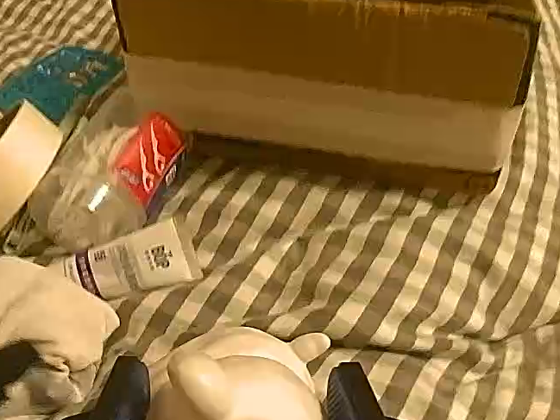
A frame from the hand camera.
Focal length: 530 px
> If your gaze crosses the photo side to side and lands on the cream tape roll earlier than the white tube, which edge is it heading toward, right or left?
right
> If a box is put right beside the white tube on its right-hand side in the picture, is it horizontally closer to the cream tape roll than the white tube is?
no
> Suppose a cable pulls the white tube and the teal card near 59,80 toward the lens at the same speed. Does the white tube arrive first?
yes
